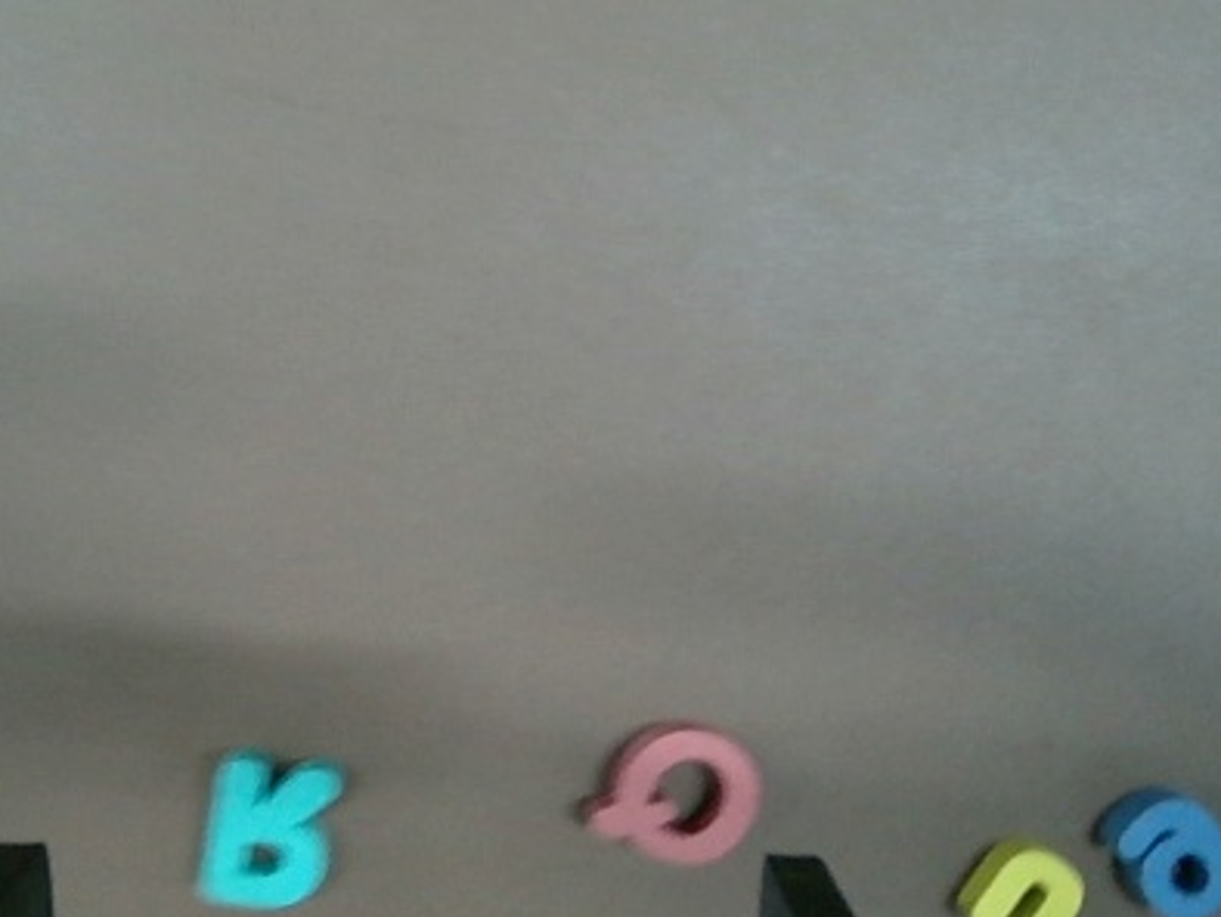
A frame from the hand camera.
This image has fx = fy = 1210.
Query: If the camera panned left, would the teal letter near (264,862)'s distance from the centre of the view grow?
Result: no
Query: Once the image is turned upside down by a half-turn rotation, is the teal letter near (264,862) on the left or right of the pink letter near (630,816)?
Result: right
